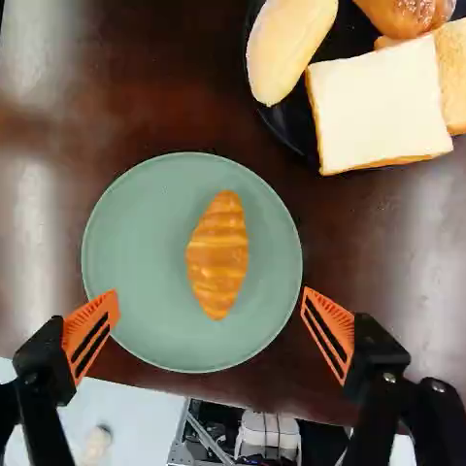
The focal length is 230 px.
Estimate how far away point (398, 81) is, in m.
0.21
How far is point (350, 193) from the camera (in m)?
0.26
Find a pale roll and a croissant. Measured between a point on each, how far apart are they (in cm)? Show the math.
Pale roll: pixel (288, 44), depth ~ 20.1 cm
Croissant: pixel (217, 255), depth ~ 23.5 cm
Gap across the image ~ 19.8 cm
Depth gap = 23.5 - 20.1 = 3.4 cm
Total distance = sqrt(gap across the image**2 + depth gap**2) = sqrt(19.8**2 + 3.4**2) = 20.1 cm
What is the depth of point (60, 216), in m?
0.30
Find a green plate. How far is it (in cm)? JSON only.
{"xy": [122, 233], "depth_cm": 28.4}
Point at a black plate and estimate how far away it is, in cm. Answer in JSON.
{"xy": [282, 124], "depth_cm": 25.4}
